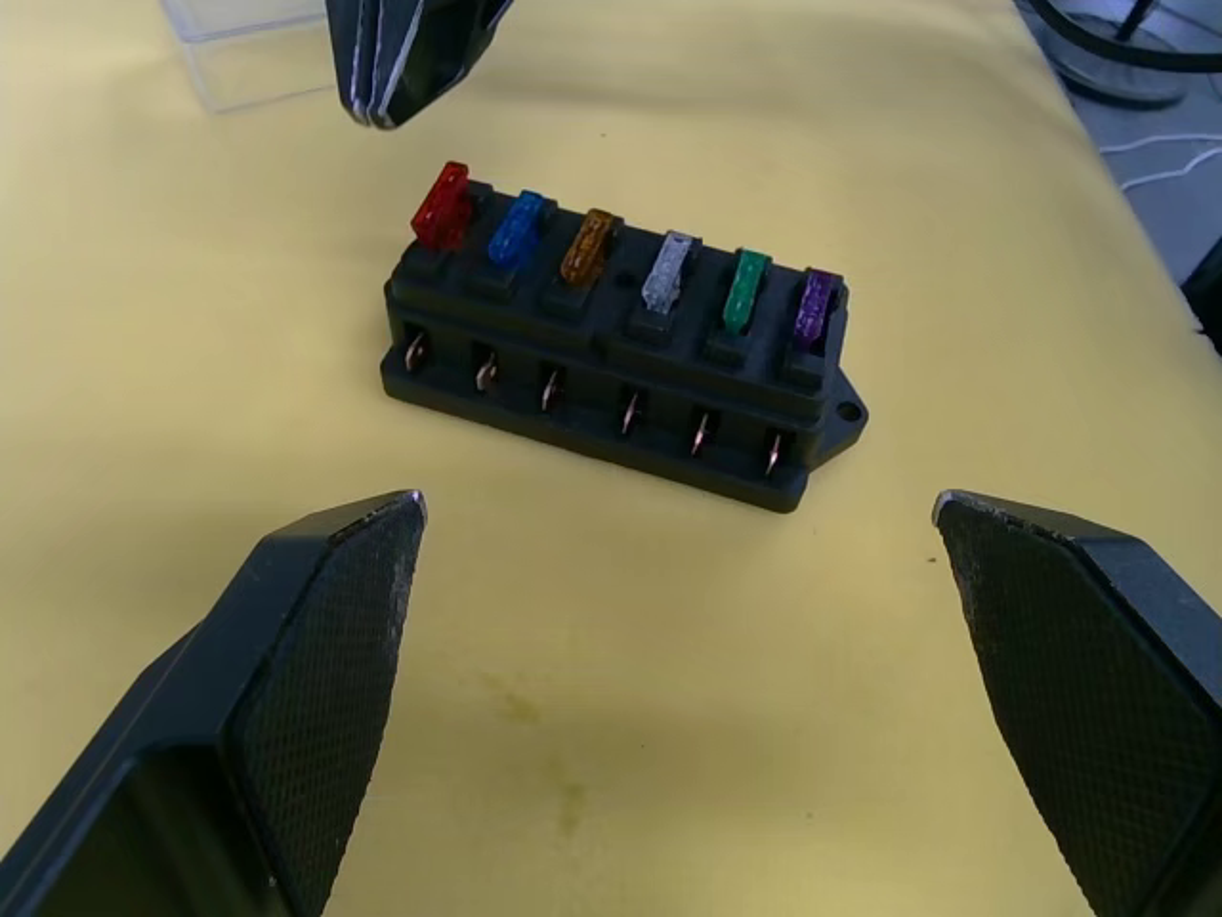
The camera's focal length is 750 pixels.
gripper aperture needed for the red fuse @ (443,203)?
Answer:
0.4 in
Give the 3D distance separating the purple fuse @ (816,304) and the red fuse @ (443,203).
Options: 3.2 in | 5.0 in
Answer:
3.2 in
